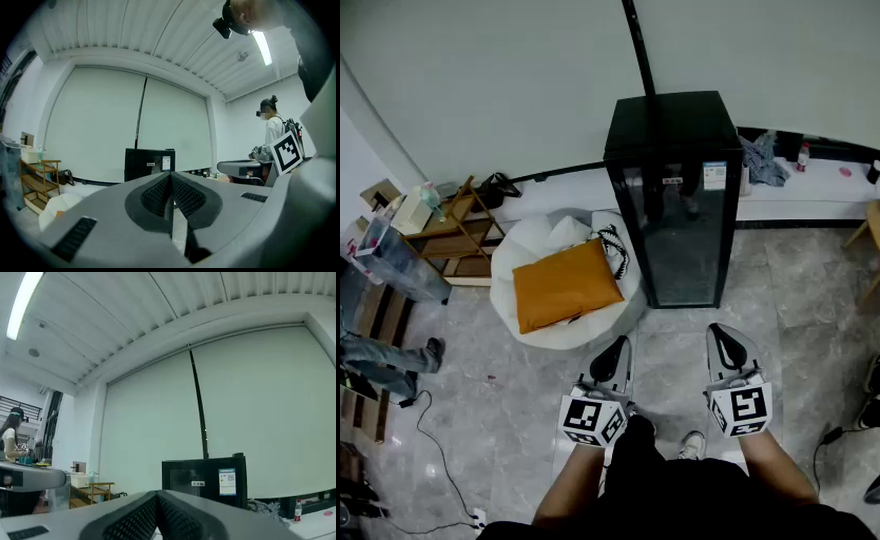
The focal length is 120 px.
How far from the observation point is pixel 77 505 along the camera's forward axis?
101.8 centimetres

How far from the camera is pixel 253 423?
1067 mm

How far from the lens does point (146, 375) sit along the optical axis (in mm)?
1918

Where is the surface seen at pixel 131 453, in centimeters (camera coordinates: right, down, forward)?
(-49.6, 63.2, 153.2)

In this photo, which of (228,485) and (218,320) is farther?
(218,320)

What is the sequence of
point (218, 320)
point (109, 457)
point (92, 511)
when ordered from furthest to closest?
point (109, 457), point (218, 320), point (92, 511)

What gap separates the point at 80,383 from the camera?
7.978ft

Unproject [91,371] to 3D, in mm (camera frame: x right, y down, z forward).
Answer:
(-1604, -793, 2353)

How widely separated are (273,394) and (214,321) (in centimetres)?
117.6

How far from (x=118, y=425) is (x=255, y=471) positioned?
72.45 inches

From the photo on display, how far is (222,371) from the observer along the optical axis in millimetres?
1411

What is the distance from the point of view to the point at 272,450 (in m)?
0.903

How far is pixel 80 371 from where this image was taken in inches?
90.23

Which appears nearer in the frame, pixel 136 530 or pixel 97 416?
pixel 136 530

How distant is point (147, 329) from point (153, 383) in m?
0.860

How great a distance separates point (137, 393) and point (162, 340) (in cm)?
84.5

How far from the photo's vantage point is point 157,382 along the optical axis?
1.766m

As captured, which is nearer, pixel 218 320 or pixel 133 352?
pixel 218 320

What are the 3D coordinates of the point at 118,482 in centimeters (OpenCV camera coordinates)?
(-69.1, 107.1, 144.8)

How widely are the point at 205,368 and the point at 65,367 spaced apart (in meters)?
2.648

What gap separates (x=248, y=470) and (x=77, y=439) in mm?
2698

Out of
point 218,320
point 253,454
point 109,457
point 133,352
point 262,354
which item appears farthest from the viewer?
point 133,352

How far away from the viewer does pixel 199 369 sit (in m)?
1.562
